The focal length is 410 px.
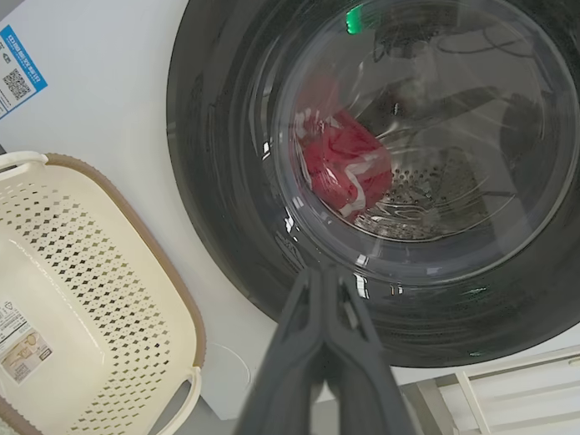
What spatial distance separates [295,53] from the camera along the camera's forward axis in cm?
36.3

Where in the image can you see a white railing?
(553,407)

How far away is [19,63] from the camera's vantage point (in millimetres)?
437

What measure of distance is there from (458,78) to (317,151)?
7.10 inches

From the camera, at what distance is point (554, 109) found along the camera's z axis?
1.074 feet

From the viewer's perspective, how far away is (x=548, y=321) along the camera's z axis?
1.234 feet

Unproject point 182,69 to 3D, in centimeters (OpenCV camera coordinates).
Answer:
(-9.3, -12.9, 35.9)

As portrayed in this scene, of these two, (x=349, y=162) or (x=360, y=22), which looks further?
(x=349, y=162)

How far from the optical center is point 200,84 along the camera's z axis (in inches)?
14.23

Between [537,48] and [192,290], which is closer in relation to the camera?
[537,48]

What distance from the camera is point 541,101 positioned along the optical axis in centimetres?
33.3

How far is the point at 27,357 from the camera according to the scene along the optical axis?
0.46m

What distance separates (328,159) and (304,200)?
7.4 cm

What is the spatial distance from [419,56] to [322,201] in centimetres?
19.9

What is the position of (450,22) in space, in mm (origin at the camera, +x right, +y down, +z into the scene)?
(140, -171, 335)

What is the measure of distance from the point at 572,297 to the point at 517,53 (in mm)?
236

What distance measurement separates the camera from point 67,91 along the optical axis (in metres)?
0.44

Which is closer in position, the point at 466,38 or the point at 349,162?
the point at 466,38
